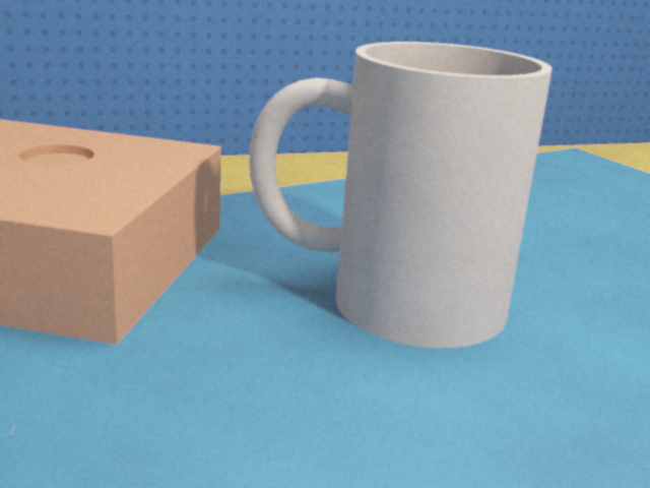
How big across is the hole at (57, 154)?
roughly 2.9 cm
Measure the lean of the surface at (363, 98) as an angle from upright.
roughly 0 deg
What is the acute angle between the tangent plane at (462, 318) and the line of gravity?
roughly 0 deg
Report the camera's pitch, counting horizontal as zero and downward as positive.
roughly 23 deg
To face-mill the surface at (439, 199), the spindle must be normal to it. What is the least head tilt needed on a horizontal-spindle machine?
roughly 0 deg
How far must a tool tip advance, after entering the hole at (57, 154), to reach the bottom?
roughly 0.4 cm
